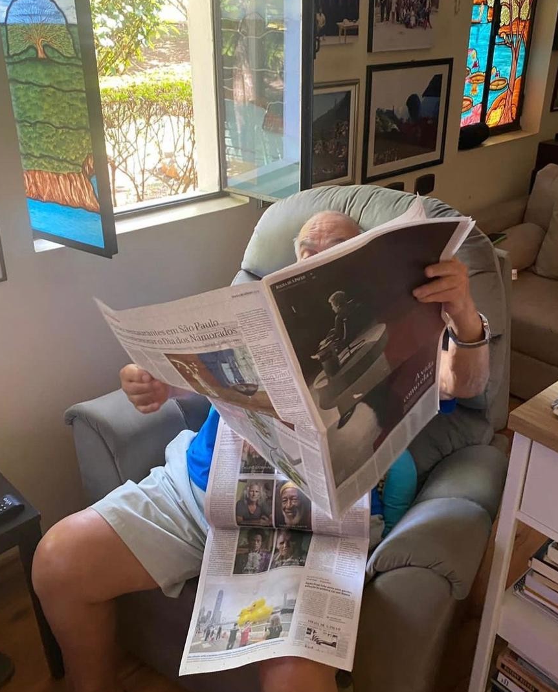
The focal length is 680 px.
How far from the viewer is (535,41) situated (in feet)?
11.1

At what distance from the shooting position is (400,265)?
0.96m

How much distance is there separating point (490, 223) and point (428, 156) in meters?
0.44

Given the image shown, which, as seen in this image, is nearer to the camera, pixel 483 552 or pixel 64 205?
pixel 483 552

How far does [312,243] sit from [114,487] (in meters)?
0.69

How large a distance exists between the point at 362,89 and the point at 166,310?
180 cm

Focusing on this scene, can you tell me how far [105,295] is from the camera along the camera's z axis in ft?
5.91

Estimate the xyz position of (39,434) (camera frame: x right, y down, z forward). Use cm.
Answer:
(-63, 23, 179)

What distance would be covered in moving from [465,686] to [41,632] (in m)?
0.95

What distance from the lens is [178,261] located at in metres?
1.94

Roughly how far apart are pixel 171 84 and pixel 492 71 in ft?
6.23

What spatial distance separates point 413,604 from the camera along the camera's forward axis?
112 centimetres

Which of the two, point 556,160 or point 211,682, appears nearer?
point 211,682

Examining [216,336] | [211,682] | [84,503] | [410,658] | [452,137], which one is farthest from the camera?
[452,137]

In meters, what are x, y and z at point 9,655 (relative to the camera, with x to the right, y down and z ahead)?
(-0.64, 0.74, 1.64)

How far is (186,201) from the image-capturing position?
2037 millimetres

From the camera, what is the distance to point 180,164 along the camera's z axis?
2200mm

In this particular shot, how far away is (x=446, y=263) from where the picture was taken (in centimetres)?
103

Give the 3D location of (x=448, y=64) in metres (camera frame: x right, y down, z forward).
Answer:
(0.69, -1.14, 2.70)

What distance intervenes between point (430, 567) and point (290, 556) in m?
0.25

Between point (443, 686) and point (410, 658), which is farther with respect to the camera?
point (443, 686)

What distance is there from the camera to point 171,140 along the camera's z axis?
2174 millimetres

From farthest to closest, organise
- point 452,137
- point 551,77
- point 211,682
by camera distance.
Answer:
point 551,77 → point 452,137 → point 211,682
